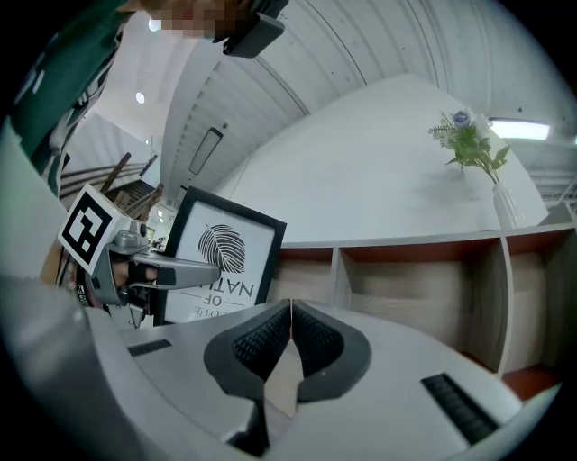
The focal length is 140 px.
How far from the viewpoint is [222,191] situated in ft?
6.558

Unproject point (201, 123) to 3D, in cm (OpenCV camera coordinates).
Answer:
(-134.1, -163.4, 150.4)

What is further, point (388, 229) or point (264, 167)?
point (264, 167)

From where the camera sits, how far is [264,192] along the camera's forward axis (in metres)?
0.922

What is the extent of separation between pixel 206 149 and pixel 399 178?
215.4 cm

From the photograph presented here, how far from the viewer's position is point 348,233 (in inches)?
16.17

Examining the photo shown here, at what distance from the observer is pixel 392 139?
1.405 ft

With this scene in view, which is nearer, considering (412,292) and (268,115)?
(412,292)

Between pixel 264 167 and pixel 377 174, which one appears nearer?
pixel 377 174

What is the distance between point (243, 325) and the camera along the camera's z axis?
0.061m

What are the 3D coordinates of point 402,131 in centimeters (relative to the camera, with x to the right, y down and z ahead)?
(48.4, -44.0, 40.7)

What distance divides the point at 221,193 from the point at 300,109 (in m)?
1.607

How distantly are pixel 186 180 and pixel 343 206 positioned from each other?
3893mm

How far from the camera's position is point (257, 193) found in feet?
3.275

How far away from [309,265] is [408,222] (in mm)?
325

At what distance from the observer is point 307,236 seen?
512mm

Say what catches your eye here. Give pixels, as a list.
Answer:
- shelf (424, 269)

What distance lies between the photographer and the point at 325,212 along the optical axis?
504 millimetres
